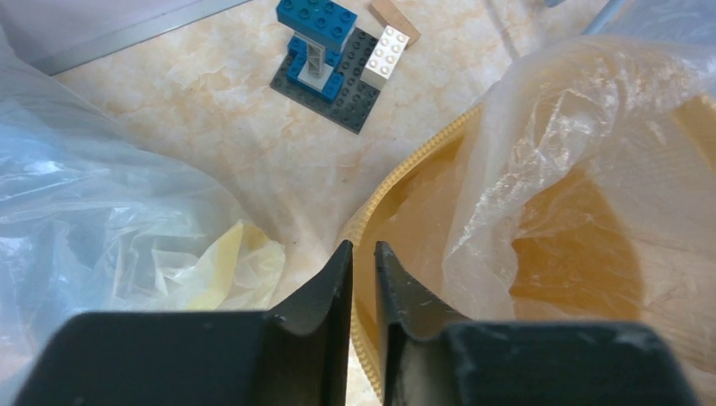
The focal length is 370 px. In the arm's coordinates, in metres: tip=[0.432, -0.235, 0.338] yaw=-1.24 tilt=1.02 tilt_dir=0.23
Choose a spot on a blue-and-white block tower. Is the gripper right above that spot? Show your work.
Blue-and-white block tower: pixel (322, 23)
Going straight down, the gripper lands at: (323, 254)
Error right in the picture ≈ -0.014 m
Error up in the picture ≈ 0.196 m
Picture right, in the arm's axes = (cos(yaw), sin(yaw)) = (cos(-1.24), sin(-1.24)) = (0.325, -0.946)
Picture up, in the arm's axes = (-sin(yaw), cos(yaw)) = (0.946, 0.325)
Move = error right · picture right + error up · picture up = -0.014 · (0.325, -0.946) + 0.196 · (0.946, 0.325) = (0.181, 0.077) m
Goal = tip + move = (0.432, -0.235) + (0.181, 0.077) = (0.613, -0.158) m
Length of the move = √(0.181² + 0.077²) = 0.197 m
Lined up (within 0.02 m)? 0.197 ≥ 0.02, so no
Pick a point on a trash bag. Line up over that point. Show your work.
Trash bag: pixel (130, 236)
Going straight down, the gripper lands at: (323, 254)
Error right in the picture ≈ -0.149 m
Error up in the picture ≈ 0.011 m
Picture right, in the arm's axes = (cos(yaw), sin(yaw)) = (cos(-1.24), sin(-1.24)) = (0.325, -0.946)
Picture up, in the arm's axes = (-sin(yaw), cos(yaw)) = (0.946, 0.325)
Move = error right · picture right + error up · picture up = -0.149 · (0.325, -0.946) + 0.011 · (0.946, 0.325) = (-0.038, 0.145) m
Goal = tip + move = (0.432, -0.235) + (-0.038, 0.145) = (0.394, -0.090) m
Length of the move = √((-0.038)² + 0.145²) = 0.150 m
Lined up before the move (within 0.02 m)? 0.150 ≥ 0.02, so no
